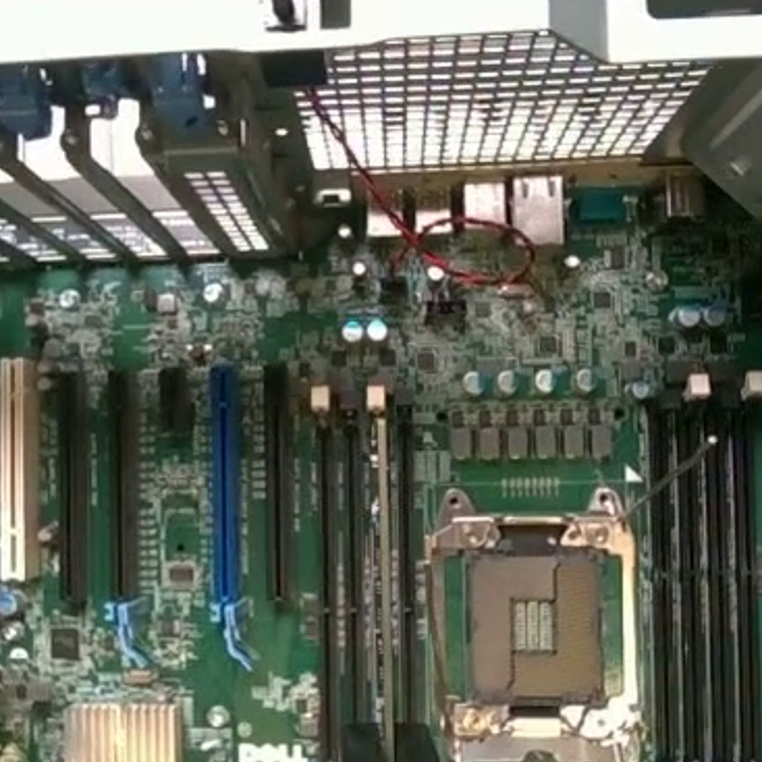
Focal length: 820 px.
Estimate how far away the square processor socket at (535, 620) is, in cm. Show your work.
True size ≈ 5.5 cm
Edges: (534, 558), (537, 705)
Size in pixels = √((537 - 534)² + (705 - 558)²) = 147 px
Distance = focal length × true size / size in pixels = 820 × 5.5 / 147 = 30.7 cm
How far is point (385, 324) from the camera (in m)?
0.318
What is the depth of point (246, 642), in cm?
31.9
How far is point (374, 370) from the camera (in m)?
0.318
